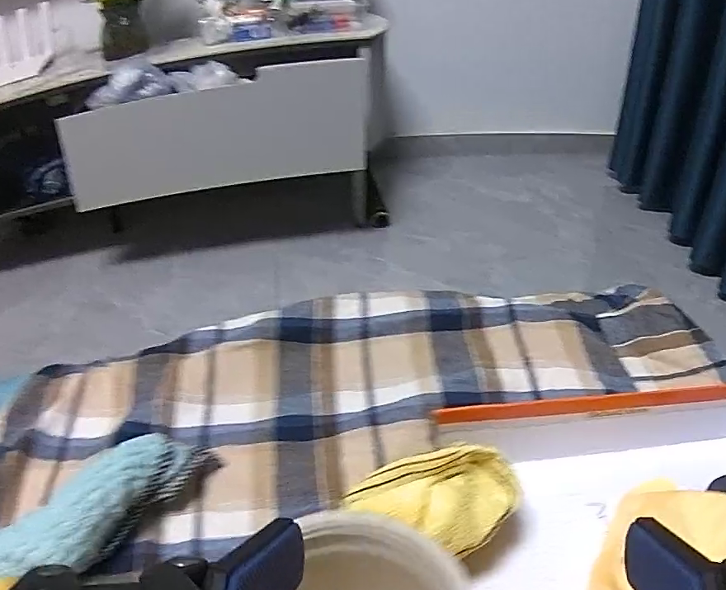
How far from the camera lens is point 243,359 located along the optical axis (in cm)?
44.5

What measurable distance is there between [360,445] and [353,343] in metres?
0.102

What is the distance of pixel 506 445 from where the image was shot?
0.348 metres

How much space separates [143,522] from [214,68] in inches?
38.51

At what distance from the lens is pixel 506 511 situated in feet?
0.933

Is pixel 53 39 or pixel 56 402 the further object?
pixel 53 39

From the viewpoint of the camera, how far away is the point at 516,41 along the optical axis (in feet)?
5.060

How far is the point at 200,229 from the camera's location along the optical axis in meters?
1.447

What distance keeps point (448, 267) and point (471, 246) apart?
107 millimetres

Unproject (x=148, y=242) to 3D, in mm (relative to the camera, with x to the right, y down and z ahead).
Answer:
(-518, -137, 1424)

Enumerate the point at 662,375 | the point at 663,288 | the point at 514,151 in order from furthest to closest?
the point at 514,151 > the point at 663,288 > the point at 662,375

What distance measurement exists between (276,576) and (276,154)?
1.128 metres

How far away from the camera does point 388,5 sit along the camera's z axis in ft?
4.803

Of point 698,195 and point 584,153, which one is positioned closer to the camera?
point 698,195

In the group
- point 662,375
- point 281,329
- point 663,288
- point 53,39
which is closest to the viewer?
point 662,375

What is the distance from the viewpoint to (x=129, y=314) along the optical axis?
1.200 metres

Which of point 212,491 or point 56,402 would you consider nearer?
point 212,491

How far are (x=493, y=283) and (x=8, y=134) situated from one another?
1129 mm

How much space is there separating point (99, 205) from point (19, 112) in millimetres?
318

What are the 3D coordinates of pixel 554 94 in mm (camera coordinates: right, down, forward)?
(525, -589, 1644)

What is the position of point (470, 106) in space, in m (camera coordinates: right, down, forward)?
(0.285, -0.534, 1.659)

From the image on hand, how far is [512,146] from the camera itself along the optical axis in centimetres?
172.0

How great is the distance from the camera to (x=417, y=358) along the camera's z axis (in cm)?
44.3
